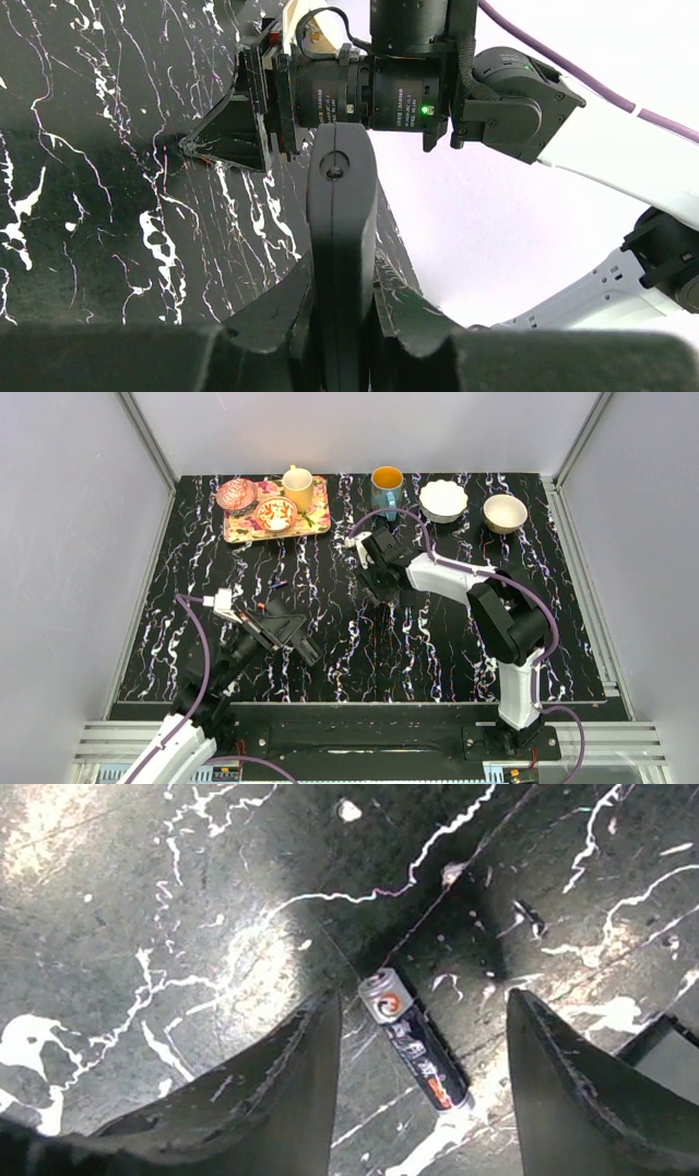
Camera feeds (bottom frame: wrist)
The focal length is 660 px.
How much lateral travel brings the tool tip in line with the battery at [415, 1044] in mm? No need to be exact. left by 3 millimetres
Depth of the battery at [415, 1044] from the viewer in mm? No need to be exact. roughly 157 millimetres
